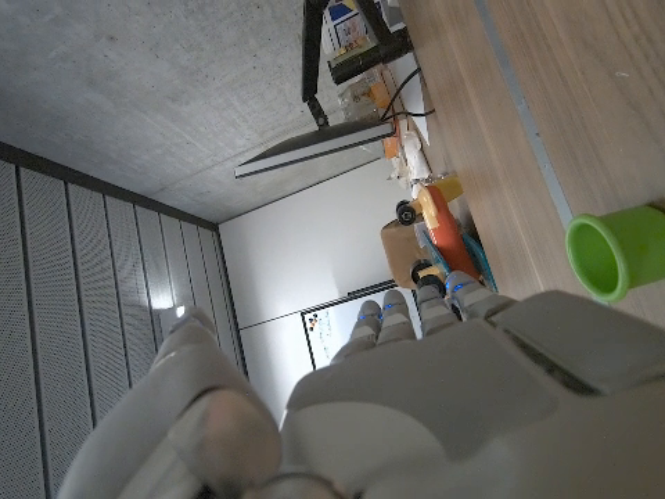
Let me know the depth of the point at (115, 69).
around 113.2 cm

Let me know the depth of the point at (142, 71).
around 117.2 cm

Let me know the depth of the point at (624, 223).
around 17.9 cm

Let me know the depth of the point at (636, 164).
around 18.9 cm

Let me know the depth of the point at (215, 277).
around 244.8 cm

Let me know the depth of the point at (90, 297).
around 142.8 cm

